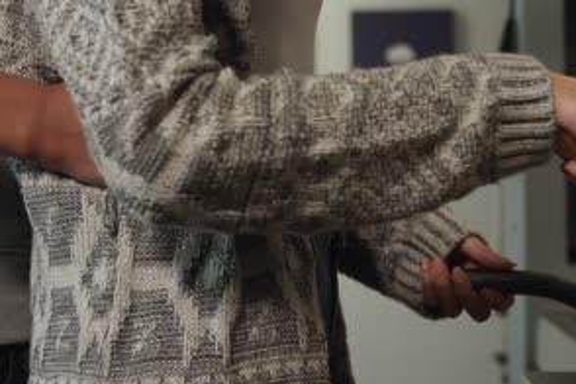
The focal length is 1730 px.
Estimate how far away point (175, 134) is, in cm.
120.0
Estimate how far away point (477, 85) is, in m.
1.26
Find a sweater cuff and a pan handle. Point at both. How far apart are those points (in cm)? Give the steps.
Sweater cuff: at (522, 112), depth ≈ 127.0 cm
Pan handle: at (557, 292), depth ≈ 169.8 cm
Gap across the image ≈ 15.0 cm
Depth gap = 169.8 − 127.0 = 42.8 cm
Distance = √(gap across the image² + depth gap²) = √(15.0² + 42.8²) = 45.4 cm
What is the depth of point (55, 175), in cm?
132.6
